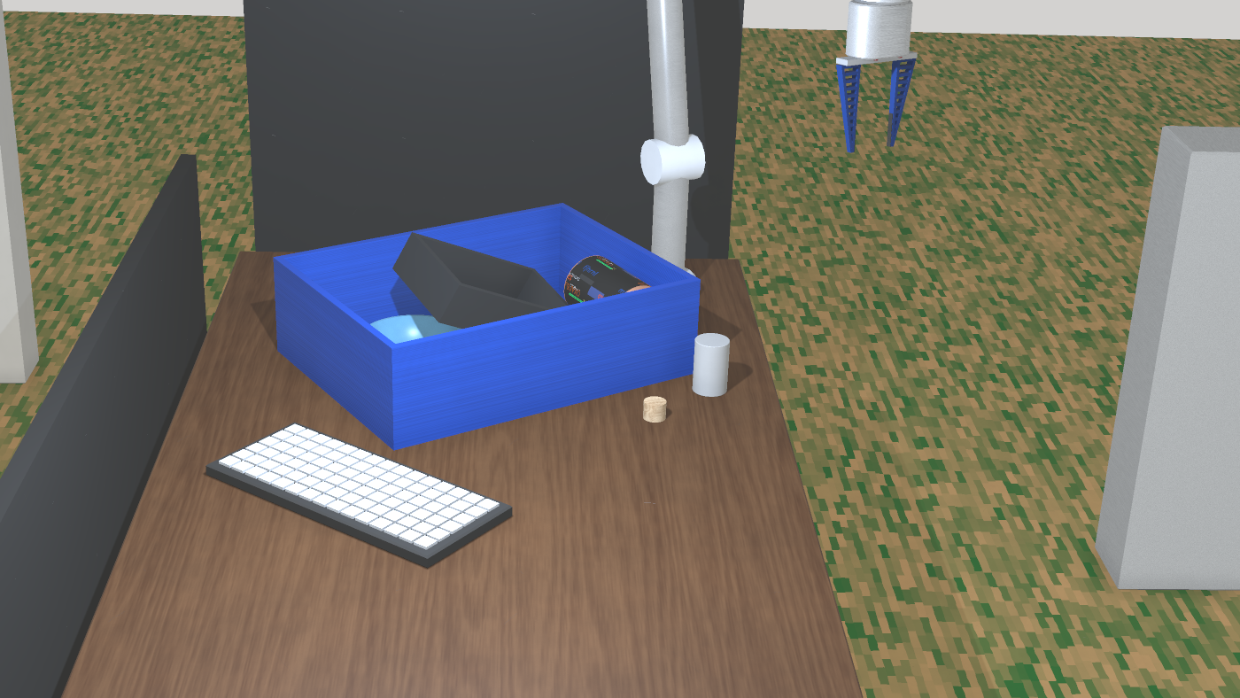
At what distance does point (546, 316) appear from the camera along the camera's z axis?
2.02m

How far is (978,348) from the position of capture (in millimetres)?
4098

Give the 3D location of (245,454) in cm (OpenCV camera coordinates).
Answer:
(-39.0, 11.0, 191.6)

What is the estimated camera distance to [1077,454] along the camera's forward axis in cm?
363.5

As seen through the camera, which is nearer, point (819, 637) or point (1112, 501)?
point (819, 637)

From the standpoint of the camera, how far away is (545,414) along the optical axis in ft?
6.78

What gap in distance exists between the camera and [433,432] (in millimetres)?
1995

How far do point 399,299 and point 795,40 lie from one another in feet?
14.76

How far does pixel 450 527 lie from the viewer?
70.57 inches

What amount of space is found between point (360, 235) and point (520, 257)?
0.45m

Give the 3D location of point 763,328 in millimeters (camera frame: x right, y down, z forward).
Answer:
(326, -47, 4161)

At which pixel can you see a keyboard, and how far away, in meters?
(360,493), 1.848 meters

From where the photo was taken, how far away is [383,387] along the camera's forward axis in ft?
6.43

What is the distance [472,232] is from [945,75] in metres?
4.17

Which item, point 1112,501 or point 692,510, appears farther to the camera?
point 1112,501

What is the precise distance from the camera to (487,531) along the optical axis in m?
1.82

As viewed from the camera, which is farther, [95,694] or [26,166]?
[26,166]

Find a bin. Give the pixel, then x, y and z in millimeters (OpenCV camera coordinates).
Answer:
(475, 269), at (-175, -96, 2218)

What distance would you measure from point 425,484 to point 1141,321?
5.284 ft
